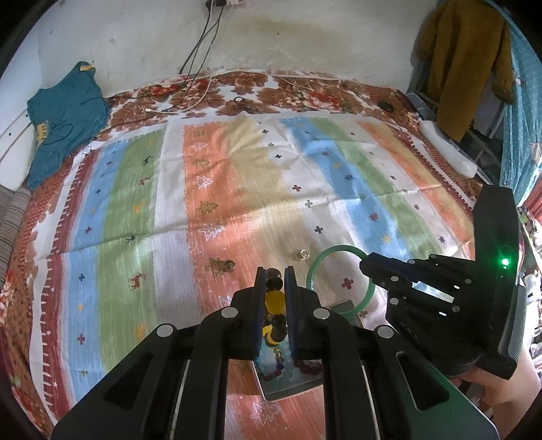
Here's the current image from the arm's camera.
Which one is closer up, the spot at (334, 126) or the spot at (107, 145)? Between the spot at (334, 126) and the spot at (107, 145), the one more in the foreground is the spot at (107, 145).
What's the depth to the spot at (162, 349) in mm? Looking through the camera, the spot at (162, 349) is about 54 millimeters away.
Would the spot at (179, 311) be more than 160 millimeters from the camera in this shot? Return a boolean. True
